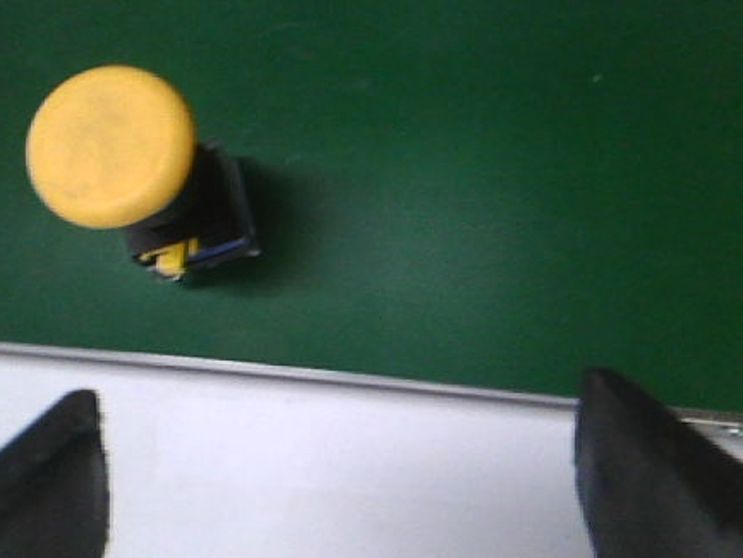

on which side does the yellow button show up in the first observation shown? left
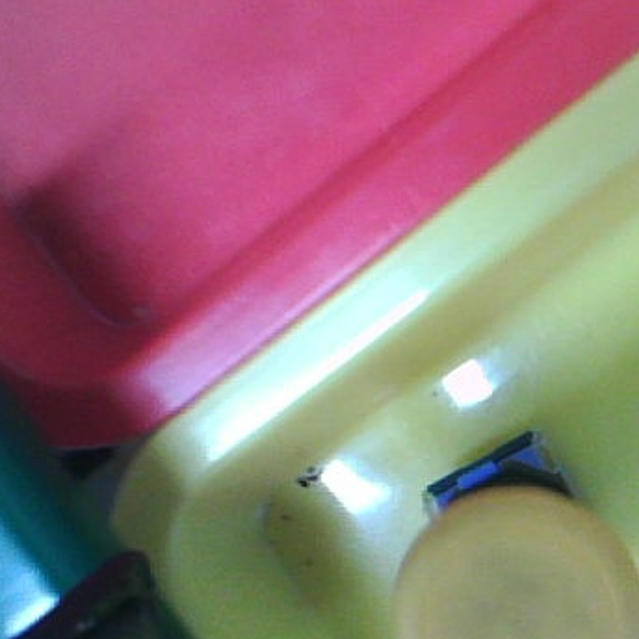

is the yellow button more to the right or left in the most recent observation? right
